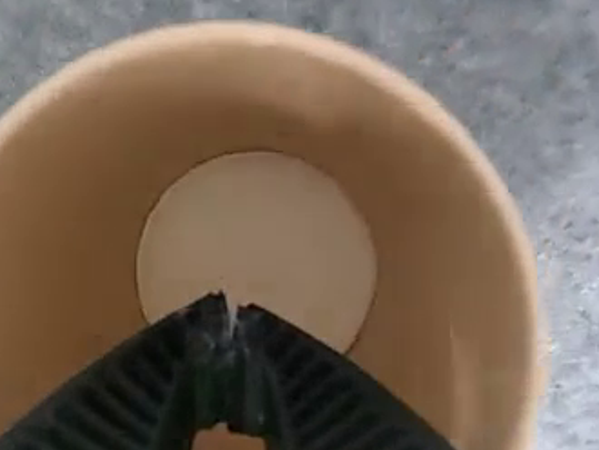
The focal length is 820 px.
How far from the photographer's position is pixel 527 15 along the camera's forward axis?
156 millimetres

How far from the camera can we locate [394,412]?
10.6 centimetres

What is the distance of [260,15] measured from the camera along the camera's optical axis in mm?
166

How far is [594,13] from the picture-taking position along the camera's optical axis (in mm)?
154

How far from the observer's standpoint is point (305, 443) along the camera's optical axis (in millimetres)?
102

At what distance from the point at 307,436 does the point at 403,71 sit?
8.8 cm

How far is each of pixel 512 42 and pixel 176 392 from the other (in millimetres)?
95

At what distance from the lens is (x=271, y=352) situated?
123mm

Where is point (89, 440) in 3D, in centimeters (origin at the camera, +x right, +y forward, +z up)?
(-2.5, 9.9, -2.6)

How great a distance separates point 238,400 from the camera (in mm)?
125

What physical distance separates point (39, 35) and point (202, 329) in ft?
0.286

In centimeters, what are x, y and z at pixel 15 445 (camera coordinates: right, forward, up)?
(-3.3, 9.6, -2.5)

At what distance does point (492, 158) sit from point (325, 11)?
0.047m

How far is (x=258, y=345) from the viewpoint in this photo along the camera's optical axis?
12.6 centimetres

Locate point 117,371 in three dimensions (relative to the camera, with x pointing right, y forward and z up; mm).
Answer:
(-25, 111, -20)

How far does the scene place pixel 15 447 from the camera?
9.5cm
